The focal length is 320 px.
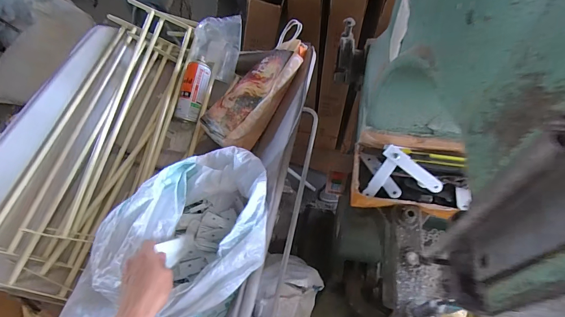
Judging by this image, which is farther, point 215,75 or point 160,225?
point 215,75

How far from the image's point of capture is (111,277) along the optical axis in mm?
487

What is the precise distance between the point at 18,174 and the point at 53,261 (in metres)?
0.244

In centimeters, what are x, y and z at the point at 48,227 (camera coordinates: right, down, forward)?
(-51.4, 15.2, 70.7)

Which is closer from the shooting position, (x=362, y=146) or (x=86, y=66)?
(x=362, y=146)

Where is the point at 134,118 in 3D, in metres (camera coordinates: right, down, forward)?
(-0.400, -0.108, 0.870)

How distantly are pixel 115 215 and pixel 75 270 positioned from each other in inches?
10.37

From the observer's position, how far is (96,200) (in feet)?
2.470

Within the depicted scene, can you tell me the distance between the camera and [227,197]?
2.138ft

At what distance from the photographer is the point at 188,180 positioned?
0.620 meters

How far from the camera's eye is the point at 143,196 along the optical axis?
0.535 metres

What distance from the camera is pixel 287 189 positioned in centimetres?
131.8

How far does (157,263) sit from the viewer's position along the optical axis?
0.435 metres

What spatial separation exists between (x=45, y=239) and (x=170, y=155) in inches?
12.76

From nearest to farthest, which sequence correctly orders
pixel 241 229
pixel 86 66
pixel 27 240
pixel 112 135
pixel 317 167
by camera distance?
pixel 241 229 → pixel 27 240 → pixel 112 135 → pixel 86 66 → pixel 317 167

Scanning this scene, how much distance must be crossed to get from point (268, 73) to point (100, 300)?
606mm

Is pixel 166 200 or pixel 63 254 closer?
pixel 166 200

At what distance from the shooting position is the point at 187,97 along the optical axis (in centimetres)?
86.3

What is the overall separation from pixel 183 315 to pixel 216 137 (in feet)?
1.366

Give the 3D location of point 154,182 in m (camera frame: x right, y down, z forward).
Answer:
(-0.222, 0.042, 0.558)

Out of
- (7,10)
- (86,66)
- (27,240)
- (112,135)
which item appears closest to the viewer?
(27,240)

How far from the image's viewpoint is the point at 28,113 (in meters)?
0.794

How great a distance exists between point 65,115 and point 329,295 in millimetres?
1024
